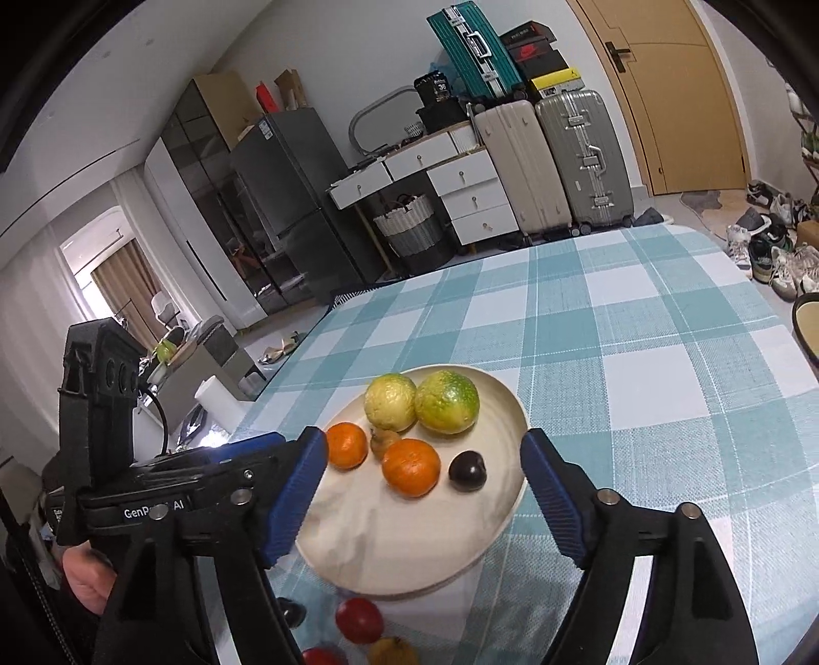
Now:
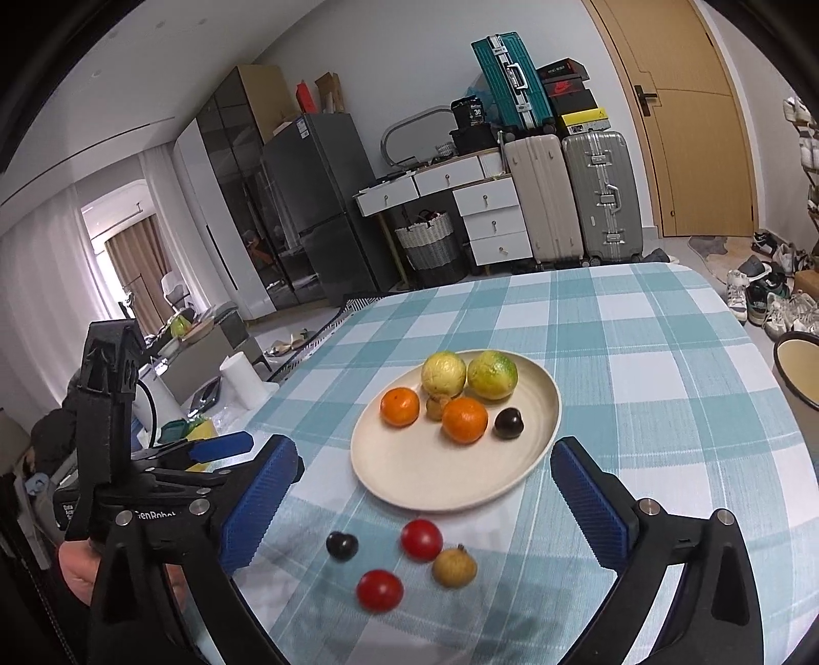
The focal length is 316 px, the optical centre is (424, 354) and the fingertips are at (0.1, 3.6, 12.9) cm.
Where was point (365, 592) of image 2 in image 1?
out of view
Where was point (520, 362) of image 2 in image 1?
[483, 380]
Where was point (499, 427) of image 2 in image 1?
[454, 478]
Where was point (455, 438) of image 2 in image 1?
[400, 492]
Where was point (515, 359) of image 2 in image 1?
[476, 377]
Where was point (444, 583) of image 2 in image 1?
out of view
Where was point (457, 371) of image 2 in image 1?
[403, 400]
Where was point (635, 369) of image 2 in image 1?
[638, 376]
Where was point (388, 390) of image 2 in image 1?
[331, 425]
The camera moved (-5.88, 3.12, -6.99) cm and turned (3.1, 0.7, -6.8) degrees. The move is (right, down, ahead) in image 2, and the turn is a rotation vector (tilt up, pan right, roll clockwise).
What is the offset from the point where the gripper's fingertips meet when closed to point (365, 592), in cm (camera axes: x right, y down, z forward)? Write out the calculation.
In image 1: out of view, so can't triangulate
Depth by eye ≈ 16.0 cm
Right of the camera ≈ -3.9 cm
Down from the camera ≈ 15.6 cm
From the fingertips = (right, down, depth) - fingertips = (-3.9, 15.6, 16.0) - (0.1, 3.6, 12.9) = (-4.0, 12.0, 3.1) cm
Between the fingers? no
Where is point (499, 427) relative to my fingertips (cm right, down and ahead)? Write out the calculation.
In image 1: (454, 478)
Lens distortion: small
Corrected for the turn = (454, 478) rotated by (-3.1, -0.7, 6.8) degrees = (435, 501)
Parallax in y = 501 - 427 = 74 px
Pixels from centre = 501 - 354 = 147 px
Depth = (focal length · move down - pixels from centre · move ahead) / parallax = (316 · 3.12 - 147 · (-6.99)) / 74 = (985.92 - (-1027.53)) / 74 = 2013.45 / 74 = 27.2 cm
Right of the camera ≈ 6.7 cm
Down from the camera ≈ 6.6 cm
From the fingertips = (right, down, depth) - fingertips = (6.7, 6.6, 27.2) - (0.1, 3.6, 12.9) = (6.6, 3.0, 14.3) cm
Between the fingers? no
